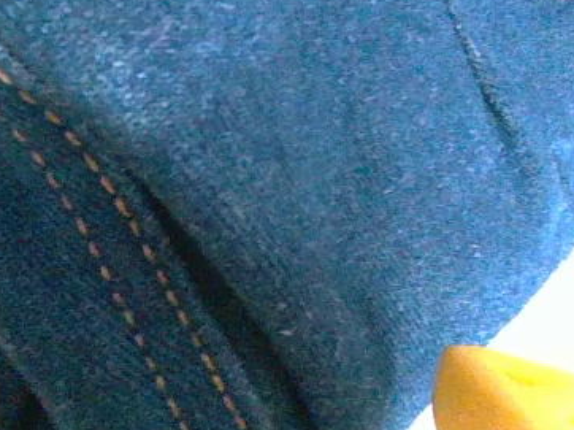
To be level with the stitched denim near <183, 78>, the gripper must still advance 1 cm.
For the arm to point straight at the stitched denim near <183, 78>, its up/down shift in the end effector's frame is 4 cm up.
